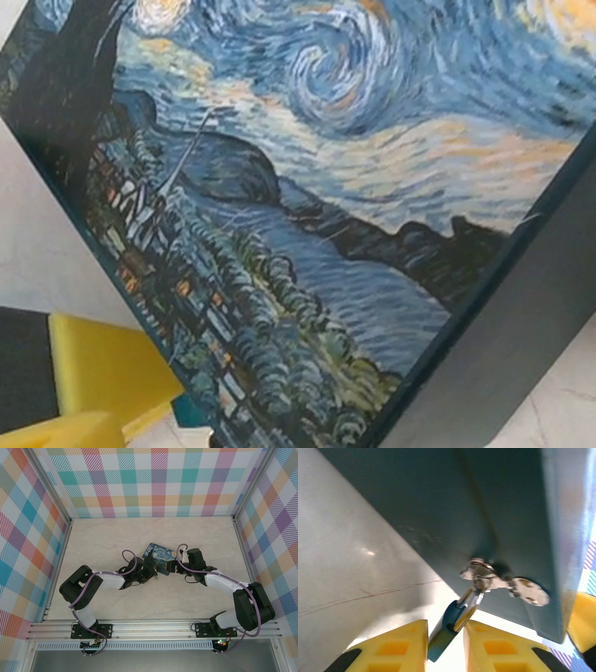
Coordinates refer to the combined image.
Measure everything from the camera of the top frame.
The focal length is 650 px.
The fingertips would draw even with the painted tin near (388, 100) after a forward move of 4.5 cm.
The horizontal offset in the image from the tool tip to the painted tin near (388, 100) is 0.3 cm right.
